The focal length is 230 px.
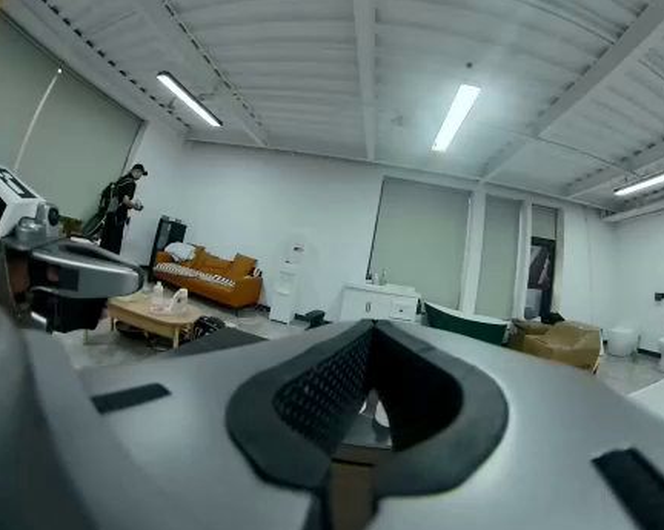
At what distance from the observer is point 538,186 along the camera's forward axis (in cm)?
276.5

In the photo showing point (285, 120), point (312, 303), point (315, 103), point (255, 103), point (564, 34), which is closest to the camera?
point (564, 34)

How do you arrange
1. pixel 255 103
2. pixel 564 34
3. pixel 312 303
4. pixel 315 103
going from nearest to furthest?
pixel 564 34
pixel 315 103
pixel 255 103
pixel 312 303

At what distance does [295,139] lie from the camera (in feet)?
11.781

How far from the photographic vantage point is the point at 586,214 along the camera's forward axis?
2731 millimetres

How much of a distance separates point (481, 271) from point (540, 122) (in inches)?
96.77

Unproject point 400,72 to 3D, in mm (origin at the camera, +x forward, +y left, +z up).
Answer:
(1602, -578, 1756)

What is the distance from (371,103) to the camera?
1948 mm

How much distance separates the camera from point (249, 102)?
8.831 ft

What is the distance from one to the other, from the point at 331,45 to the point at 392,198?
2.513 metres

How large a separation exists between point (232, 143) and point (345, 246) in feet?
9.240

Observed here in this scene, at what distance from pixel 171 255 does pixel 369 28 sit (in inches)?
169.92

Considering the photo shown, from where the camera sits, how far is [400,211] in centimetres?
357.5

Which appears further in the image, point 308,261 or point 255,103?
point 308,261

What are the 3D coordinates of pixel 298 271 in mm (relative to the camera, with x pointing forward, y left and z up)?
(3495, 485, -94)

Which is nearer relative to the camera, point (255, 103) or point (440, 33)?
point (440, 33)

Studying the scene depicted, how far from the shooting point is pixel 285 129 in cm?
334.0

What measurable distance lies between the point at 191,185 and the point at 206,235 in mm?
1106

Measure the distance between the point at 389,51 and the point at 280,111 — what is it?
190.5cm

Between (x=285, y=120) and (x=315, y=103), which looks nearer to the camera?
(x=315, y=103)

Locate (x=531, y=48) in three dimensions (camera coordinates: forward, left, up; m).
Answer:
(0.827, -1.439, 1.552)

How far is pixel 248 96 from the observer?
100.38 inches

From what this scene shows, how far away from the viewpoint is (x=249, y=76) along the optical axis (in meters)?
2.111
